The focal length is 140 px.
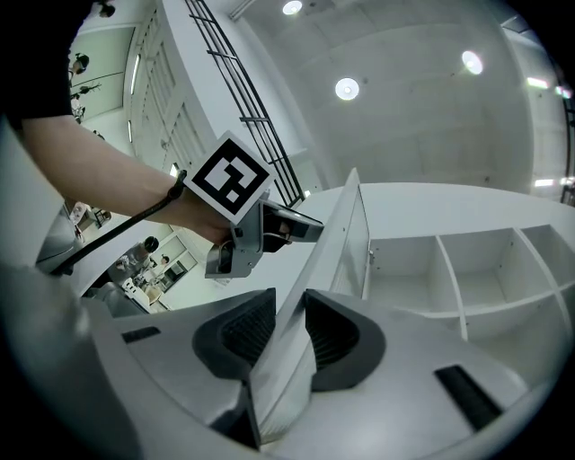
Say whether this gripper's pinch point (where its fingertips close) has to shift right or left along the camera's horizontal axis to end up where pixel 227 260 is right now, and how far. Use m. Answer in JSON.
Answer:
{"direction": "left", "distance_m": 0.072}

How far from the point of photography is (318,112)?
10.636 feet

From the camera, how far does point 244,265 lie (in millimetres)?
171

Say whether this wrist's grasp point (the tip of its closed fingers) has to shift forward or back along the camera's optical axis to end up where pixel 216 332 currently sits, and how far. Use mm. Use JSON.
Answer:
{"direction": "back", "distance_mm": 58}

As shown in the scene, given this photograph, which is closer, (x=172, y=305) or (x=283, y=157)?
(x=283, y=157)

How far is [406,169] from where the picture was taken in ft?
11.07

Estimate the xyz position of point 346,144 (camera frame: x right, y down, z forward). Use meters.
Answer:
(1.785, -2.505, 3.650)

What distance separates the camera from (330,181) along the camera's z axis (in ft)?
12.86

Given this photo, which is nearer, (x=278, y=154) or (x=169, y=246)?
(x=278, y=154)

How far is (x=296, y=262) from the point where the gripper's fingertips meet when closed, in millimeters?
988

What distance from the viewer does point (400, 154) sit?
10.725ft

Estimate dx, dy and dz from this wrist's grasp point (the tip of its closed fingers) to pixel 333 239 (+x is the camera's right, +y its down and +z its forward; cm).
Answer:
(6.2, -3.6, 5.5)

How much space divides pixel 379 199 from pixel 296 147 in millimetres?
2829

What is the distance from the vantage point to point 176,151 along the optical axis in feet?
7.07

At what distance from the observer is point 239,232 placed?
134 millimetres

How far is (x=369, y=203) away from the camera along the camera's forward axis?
1367mm

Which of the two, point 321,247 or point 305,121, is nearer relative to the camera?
point 321,247

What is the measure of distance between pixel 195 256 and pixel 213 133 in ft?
20.03

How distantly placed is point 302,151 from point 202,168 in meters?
4.05

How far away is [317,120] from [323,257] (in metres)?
4.58

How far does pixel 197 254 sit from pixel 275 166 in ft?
17.58

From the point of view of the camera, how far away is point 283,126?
3056mm

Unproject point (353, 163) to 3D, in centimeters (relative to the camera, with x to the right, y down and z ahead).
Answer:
(212.2, -200.3, 397.4)

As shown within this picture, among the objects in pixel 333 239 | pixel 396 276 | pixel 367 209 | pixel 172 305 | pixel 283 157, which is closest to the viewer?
pixel 333 239

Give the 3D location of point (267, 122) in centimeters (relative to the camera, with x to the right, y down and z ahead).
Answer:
(-39.8, -193.0, 218.5)

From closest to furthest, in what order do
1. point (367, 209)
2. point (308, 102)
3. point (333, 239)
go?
point (333, 239), point (367, 209), point (308, 102)

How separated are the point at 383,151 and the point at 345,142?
1270 mm
